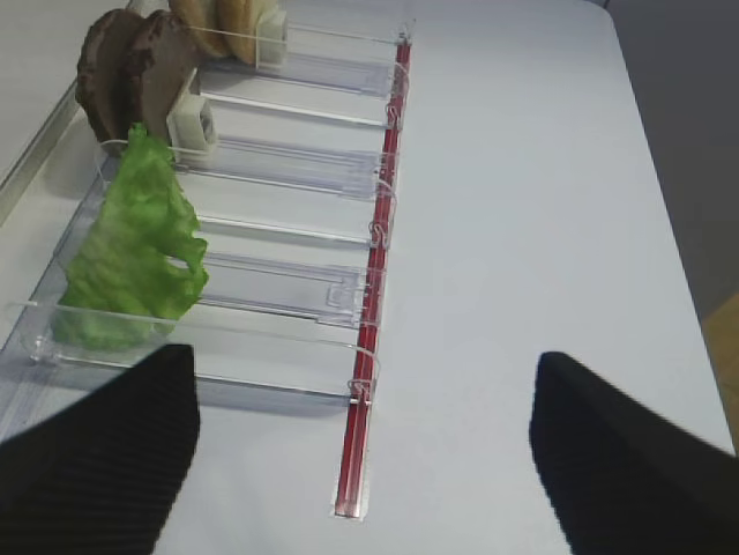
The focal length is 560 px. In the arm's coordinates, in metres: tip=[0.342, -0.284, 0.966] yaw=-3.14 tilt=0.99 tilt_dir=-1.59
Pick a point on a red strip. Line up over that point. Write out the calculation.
Red strip: pixel (377, 311)
Going straight down, the gripper lands at: (353, 528)
Gap right in the picture ≈ 0.011 m
Gap up in the picture ≈ 0.116 m
Picture right, in the arm's axes = (cos(yaw), sin(yaw)) = (cos(-3.14), sin(-3.14)) = (-1.000, -0.002)
Picture up, in the arm's axes = (-sin(yaw), cos(yaw)) = (0.002, -1.000)
Move = gap right * picture right + gap up * picture up = 0.011 * (-1.000, -0.002) + 0.116 * (0.002, -1.000) = (-0.011, -0.116) m
Target = tip + move = (0.342, -0.284) + (-0.011, -0.116) = (0.331, -0.400) m
Length of the move = sqrt((-0.011)^2 + (-0.116)^2) = 0.117 m
Lined up to begin with (within 0.02 m)? 0.117 >= 0.02, so no
